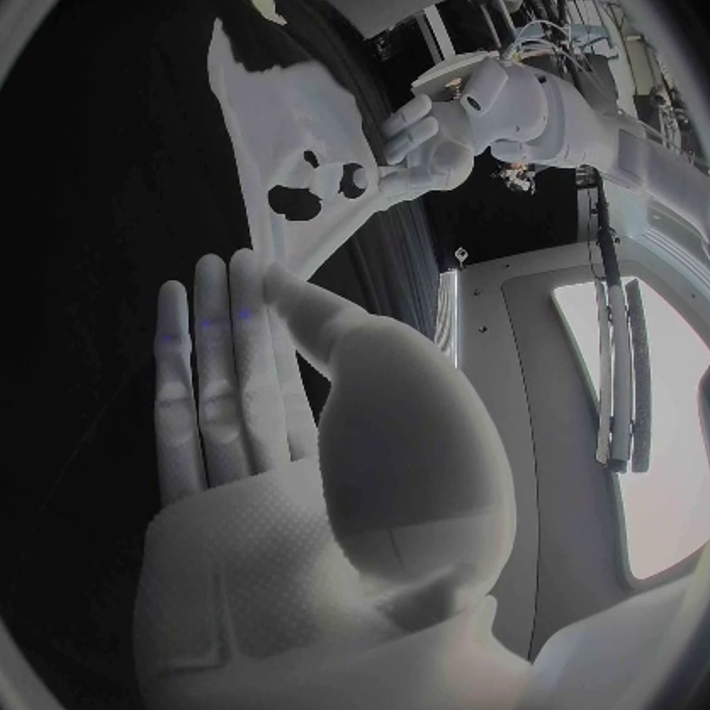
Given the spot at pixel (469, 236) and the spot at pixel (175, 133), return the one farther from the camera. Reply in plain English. Comparing the spot at pixel (469, 236) with the spot at pixel (175, 133), the object at greater depth is the spot at pixel (469, 236).
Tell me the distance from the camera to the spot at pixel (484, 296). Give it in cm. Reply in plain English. The scene depth at the spot at pixel (484, 296) is 215 cm.
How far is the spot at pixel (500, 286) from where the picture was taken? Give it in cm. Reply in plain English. From the look of it, the spot at pixel (500, 286) is 212 cm from the camera.
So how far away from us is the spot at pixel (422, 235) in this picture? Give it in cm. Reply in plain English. The scene depth at the spot at pixel (422, 235) is 200 cm.
